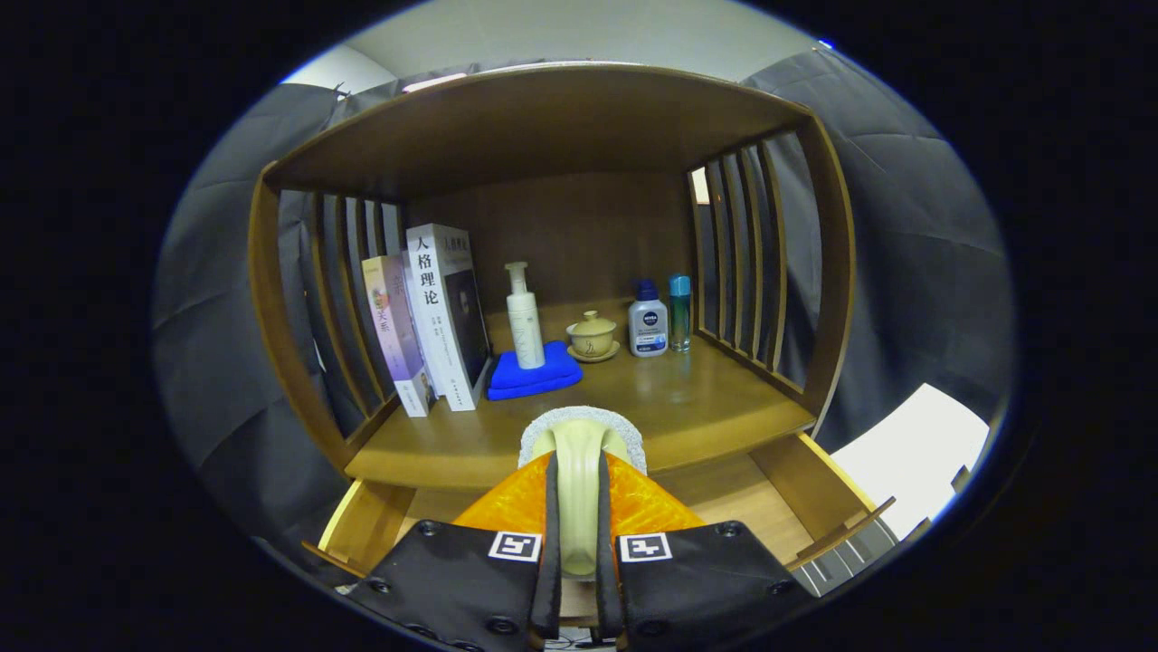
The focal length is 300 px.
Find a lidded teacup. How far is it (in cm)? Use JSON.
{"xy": [593, 338], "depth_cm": 45.7}
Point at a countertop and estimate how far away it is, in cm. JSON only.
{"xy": [725, 408], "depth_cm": 31.1}
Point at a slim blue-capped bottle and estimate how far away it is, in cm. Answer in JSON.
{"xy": [678, 312], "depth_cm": 47.5}
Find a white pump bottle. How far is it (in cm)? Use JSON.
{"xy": [523, 317], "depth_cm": 42.9}
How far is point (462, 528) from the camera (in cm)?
6.3
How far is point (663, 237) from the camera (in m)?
0.516
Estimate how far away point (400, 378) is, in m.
0.321
